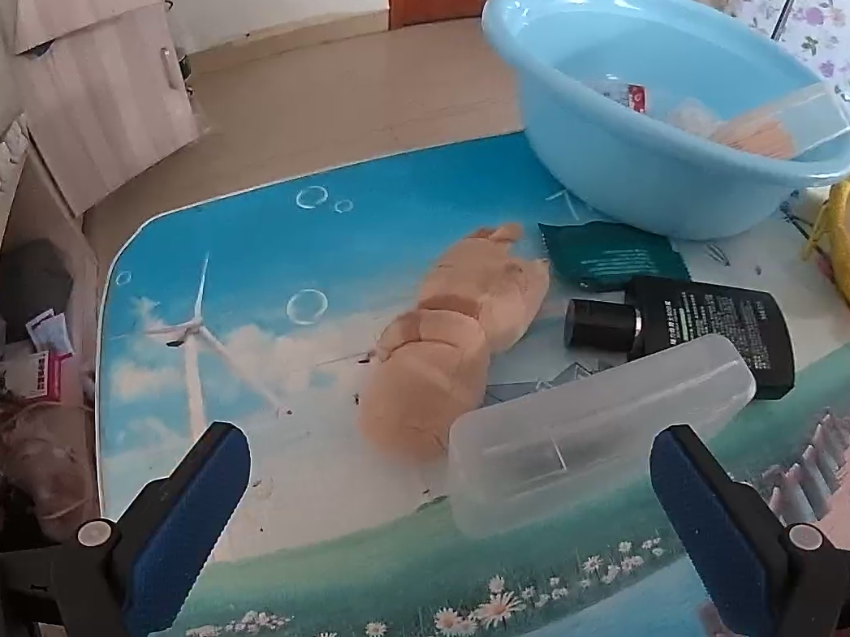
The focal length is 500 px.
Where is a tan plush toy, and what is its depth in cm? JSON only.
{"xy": [446, 360], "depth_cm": 17.8}
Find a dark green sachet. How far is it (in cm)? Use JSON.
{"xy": [612, 255], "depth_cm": 25.7}
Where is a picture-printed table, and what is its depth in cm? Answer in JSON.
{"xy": [251, 263], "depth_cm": 25.9}
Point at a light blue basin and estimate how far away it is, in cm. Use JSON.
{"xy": [640, 174], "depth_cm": 23.2}
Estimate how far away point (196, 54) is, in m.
1.319
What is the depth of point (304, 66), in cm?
140.1
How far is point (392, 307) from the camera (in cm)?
24.4
